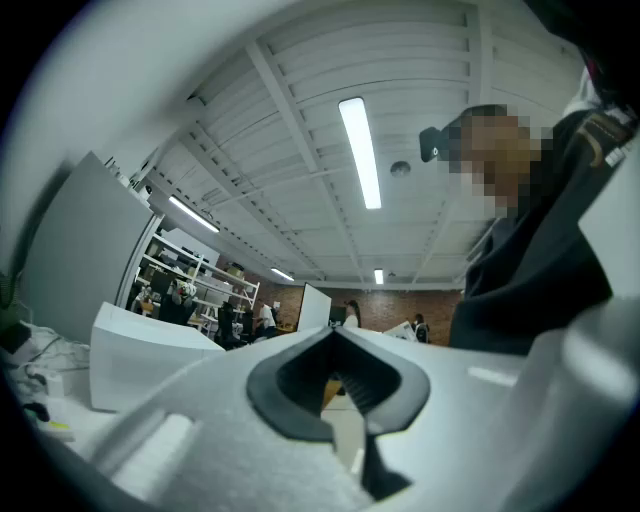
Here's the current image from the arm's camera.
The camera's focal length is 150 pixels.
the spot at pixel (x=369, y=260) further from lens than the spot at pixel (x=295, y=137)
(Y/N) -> Y
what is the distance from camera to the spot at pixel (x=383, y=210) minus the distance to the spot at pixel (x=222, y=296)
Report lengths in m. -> -2.04m
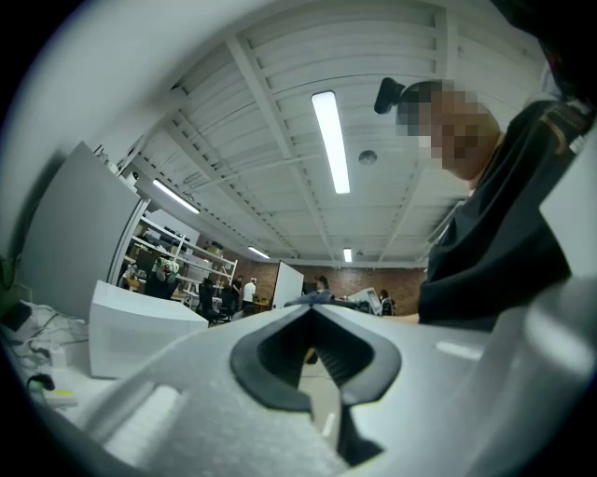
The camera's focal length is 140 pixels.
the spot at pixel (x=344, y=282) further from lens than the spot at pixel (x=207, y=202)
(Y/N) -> Y
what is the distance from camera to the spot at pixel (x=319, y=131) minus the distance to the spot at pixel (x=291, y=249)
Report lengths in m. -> -3.32m
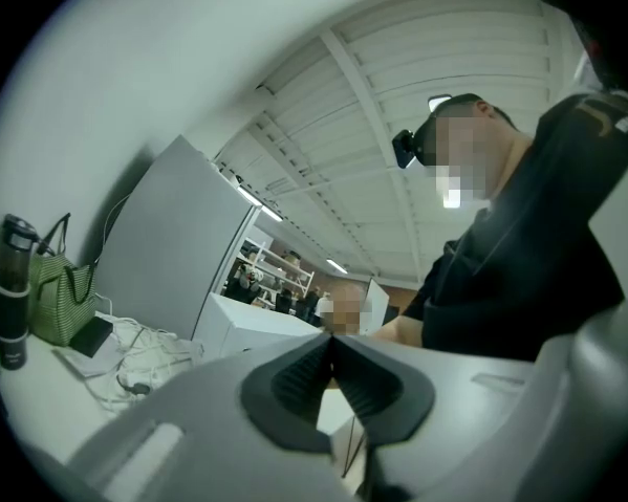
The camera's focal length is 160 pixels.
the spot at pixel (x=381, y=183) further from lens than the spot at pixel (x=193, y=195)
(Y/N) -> Y
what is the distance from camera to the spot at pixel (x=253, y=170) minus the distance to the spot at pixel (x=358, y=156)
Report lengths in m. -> 0.95m
